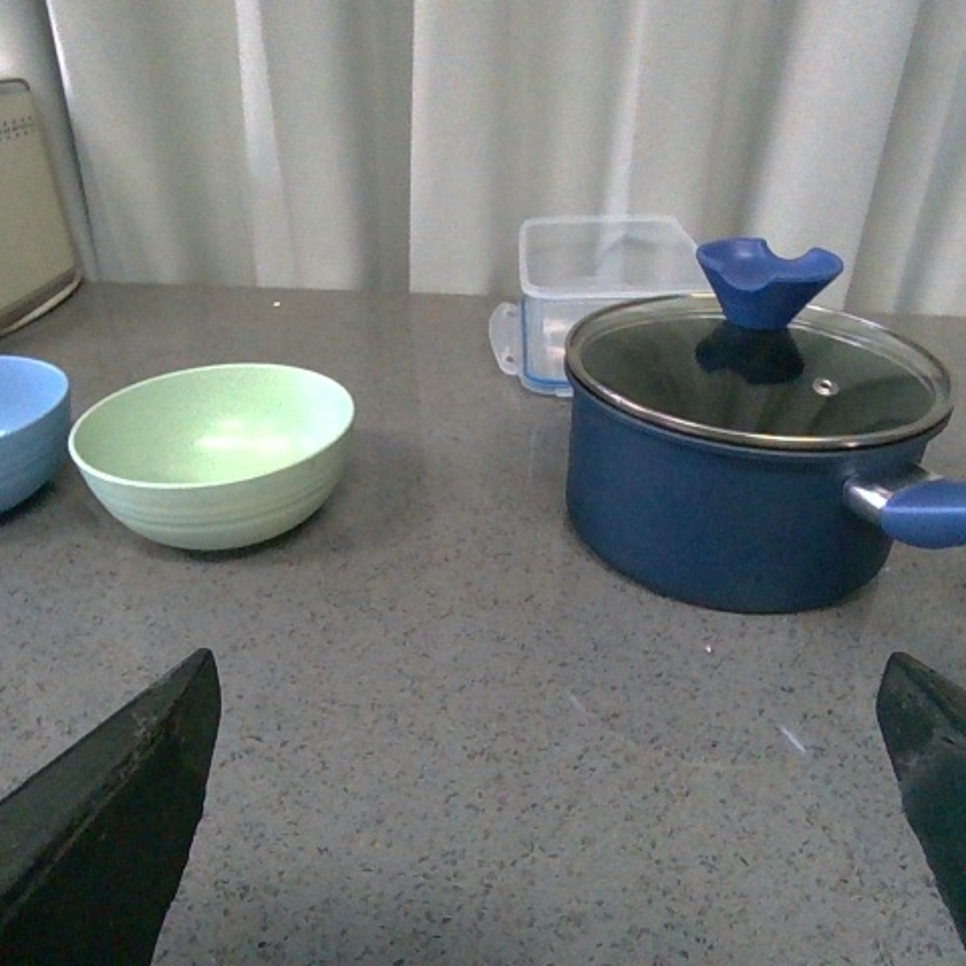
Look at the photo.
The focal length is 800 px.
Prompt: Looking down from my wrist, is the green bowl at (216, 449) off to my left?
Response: Yes

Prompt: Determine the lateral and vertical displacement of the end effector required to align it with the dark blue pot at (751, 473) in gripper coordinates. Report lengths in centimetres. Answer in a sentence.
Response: It's 10 cm right and 7 cm down in the gripper's frame.

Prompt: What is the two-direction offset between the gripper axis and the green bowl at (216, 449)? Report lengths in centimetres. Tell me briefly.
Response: The gripper should go 15 cm left and 13 cm down.

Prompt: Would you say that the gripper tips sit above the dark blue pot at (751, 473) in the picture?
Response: No.

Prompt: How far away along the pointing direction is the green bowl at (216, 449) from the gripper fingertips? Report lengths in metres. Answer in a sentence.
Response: Along where the gripper points, the separation between its tips and the green bowl at (216, 449) is 0.31 m.

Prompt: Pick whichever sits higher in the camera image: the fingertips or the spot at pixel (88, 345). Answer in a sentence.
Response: The spot at pixel (88, 345) is higher in the camera image.

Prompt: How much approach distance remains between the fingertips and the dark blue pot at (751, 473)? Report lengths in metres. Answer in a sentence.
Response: The forward distance from the fingertips along the tool axis to the dark blue pot at (751, 473) is 0.19 m.

